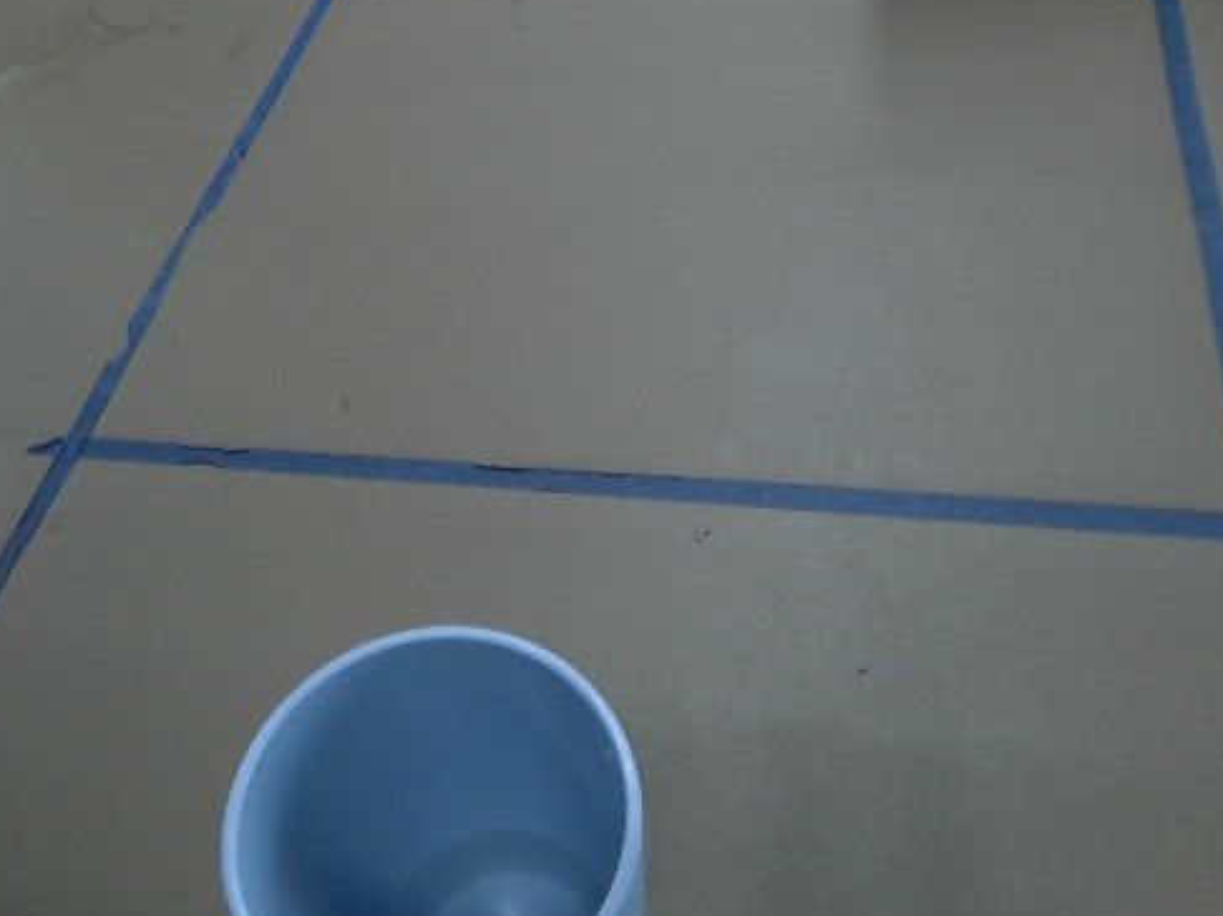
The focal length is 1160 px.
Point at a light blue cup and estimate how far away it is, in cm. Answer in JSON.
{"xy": [434, 816], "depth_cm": 28.5}
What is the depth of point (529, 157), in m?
0.503
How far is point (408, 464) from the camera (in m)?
0.404
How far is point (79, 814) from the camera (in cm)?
34.2
